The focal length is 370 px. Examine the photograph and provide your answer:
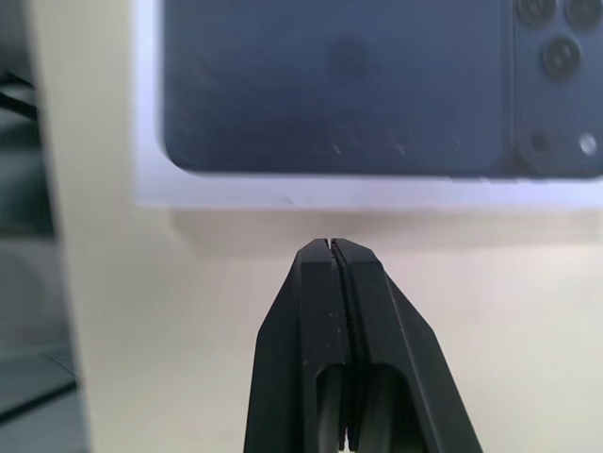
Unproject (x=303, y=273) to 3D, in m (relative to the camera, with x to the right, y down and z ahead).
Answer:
(0.001, 0.009, 0.074)

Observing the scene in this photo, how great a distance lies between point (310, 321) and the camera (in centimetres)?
6.4

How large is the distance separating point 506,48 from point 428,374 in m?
0.113

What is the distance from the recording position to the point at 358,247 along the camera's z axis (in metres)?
0.085

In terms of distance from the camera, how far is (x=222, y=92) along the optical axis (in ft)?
0.341

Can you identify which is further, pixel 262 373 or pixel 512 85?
pixel 512 85

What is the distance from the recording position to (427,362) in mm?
60

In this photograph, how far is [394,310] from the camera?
65mm

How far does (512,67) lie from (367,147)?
58mm

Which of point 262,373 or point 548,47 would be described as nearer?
point 262,373

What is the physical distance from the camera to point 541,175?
0.427 feet

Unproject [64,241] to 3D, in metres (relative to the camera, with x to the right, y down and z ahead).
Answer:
(-0.087, 0.006, 0.138)

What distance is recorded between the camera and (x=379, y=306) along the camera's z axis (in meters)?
0.065

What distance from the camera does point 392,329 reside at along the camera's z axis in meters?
0.062

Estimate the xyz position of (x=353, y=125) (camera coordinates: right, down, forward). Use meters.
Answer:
(0.017, -0.030, 0.111)

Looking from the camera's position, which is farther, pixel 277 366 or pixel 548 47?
pixel 548 47

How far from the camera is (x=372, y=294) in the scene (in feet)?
0.221

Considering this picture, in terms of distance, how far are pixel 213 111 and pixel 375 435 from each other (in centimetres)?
8.9

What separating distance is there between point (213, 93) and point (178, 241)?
6.0cm

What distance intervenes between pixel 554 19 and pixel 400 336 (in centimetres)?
12.8
